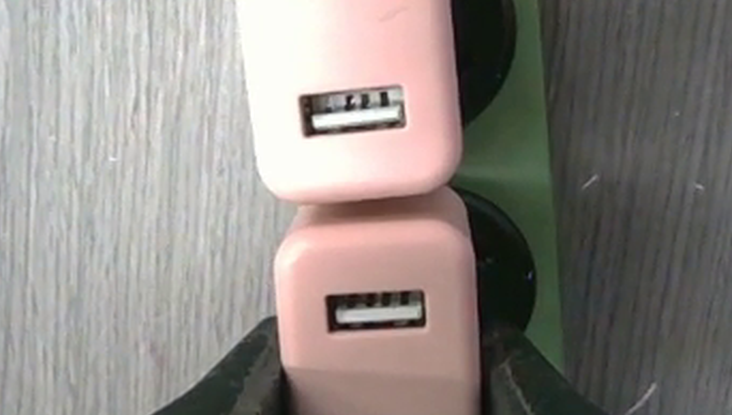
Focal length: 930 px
The z-distance from the camera to the point at x=232, y=364 is 12.0 centimetres.
The distance between the camera and the point at x=512, y=187 comes out to 16.0 centimetres.
Looking through the camera, the point at x=643, y=227 is about 18.8 centimetres away.
Going straight from the point at x=232, y=364 to the point at x=441, y=161 covers 3.8 centimetres.
The camera depth at the point at x=441, y=161 is 11.5 centimetres.
The vector from the point at x=512, y=187 to the point at x=392, y=403 has a length of 5.4 centimetres.
In this photo, of the point at x=482, y=131 and the point at x=412, y=251, the one closer to the camera is the point at x=412, y=251.
By my estimate, the point at x=392, y=403 is 12.0 centimetres from the camera.
